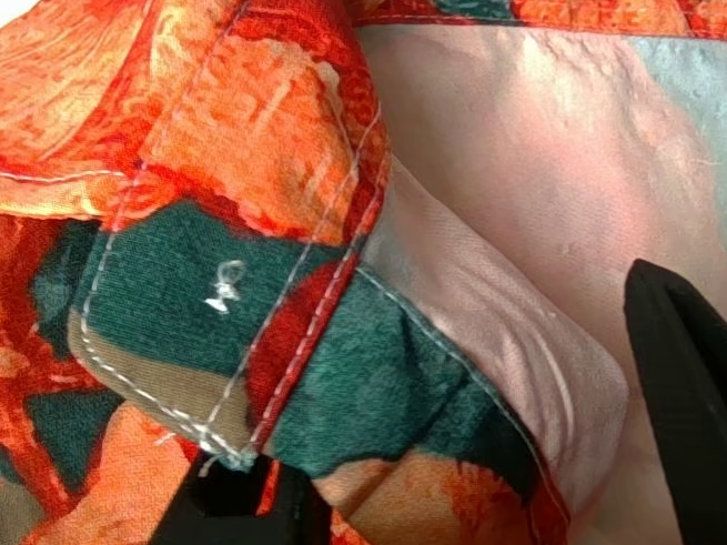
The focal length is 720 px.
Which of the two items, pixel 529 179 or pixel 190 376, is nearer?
pixel 190 376

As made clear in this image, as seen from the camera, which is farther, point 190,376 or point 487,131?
point 487,131

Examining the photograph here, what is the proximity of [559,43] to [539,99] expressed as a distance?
0.018 metres

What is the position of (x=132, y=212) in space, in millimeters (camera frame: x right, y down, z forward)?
(-30, -8, 98)

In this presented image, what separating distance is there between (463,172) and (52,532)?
11.4cm

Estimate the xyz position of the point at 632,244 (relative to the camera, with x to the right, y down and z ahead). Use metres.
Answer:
(0.069, -0.007, 0.181)

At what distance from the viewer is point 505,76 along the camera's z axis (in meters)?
0.185

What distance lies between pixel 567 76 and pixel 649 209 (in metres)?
0.041

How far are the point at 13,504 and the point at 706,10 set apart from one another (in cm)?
20.2

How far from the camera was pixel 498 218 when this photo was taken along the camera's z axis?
6.84 inches

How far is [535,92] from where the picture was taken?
0.612 ft

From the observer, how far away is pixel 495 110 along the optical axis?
182mm

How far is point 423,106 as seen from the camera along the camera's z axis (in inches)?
6.94

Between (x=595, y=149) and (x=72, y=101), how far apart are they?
12.8 cm

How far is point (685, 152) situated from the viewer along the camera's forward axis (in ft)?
0.640

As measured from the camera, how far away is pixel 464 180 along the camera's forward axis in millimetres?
174

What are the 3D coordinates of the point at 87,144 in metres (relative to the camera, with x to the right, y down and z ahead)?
(-0.038, -0.018, 0.105)

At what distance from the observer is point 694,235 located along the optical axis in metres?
0.189

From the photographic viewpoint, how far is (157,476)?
0.116m

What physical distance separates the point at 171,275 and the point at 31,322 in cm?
3.4

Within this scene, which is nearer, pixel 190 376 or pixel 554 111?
pixel 190 376
